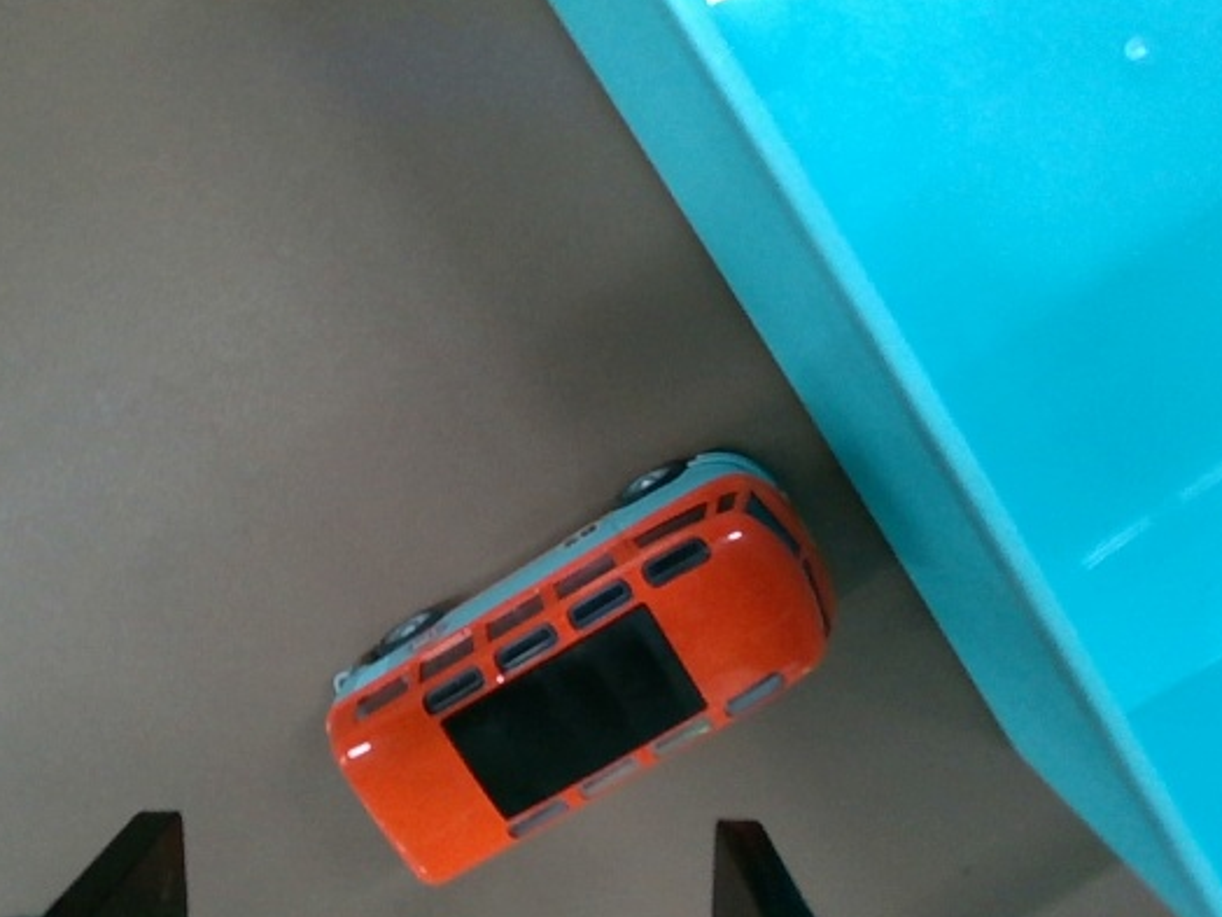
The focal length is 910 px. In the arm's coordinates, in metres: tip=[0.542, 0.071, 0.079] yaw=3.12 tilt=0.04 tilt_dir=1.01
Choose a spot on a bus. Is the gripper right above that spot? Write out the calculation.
Bus: pixel (581, 698)
Where the gripper would land: (466, 769)
Gap right in the image ~ 0.025 m
Gap up in the image ~ 0.016 m
Image right, in the arm's axes = (cos(yaw), sin(yaw)) = (cos(3.12), sin(3.12)) = (-1.000, 0.022)
Image up, in the arm's axes = (-sin(yaw), cos(yaw)) = (-0.022, -1.000)
Move = gap right * image right + gap up * image up = 0.025 * (-1.000, 0.022) + 0.016 * (-0.022, -1.000) = (-0.025, -0.015) m
New position = tip + move = (0.542, 0.071) + (-0.025, -0.015) = (0.517, 0.056) m
Length of the move = sqrt((-0.025)**2 + (-0.015)**2) = 0.029 m
Lined up (within 0.02 m)? 0.029 >= 0.02, so no
